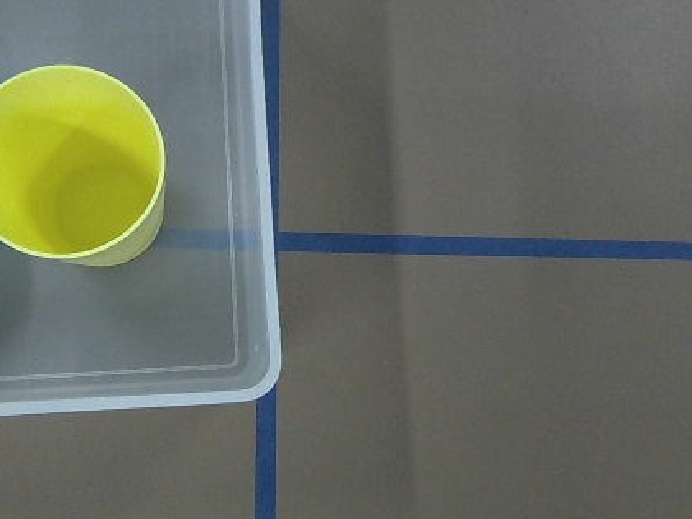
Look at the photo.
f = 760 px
measured depth of the spot at [538, 46] (cm): 42
point-to-point distance the spot at [638, 258]–the spot at [201, 183] (cm): 23
true distance the spot at [313, 143] to the spot at [211, 485] (cm): 18
camera depth of the spot at [211, 485] (cm): 36
the spot at [638, 258] distance to camera (cm): 41
the spot at [313, 143] depth from viewpoint (cm): 40
camera range to the spot at [106, 120] (cm): 34
camera depth of the spot at [201, 183] (cm): 39
